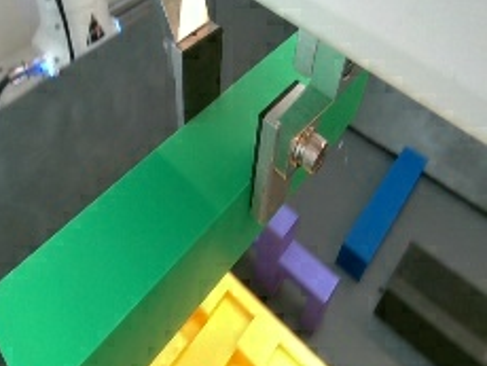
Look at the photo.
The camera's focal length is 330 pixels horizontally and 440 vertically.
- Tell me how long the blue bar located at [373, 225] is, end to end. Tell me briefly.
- close to 19.3 cm
